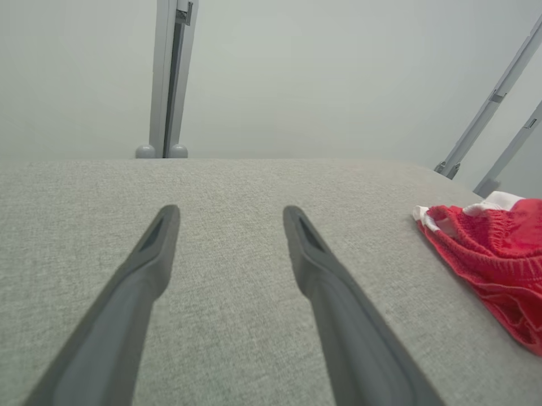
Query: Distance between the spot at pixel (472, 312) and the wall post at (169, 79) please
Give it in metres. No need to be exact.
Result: 0.54m.
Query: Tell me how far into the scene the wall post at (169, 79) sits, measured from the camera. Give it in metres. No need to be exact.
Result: 0.49m.
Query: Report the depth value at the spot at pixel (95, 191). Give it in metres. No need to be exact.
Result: 0.20m.
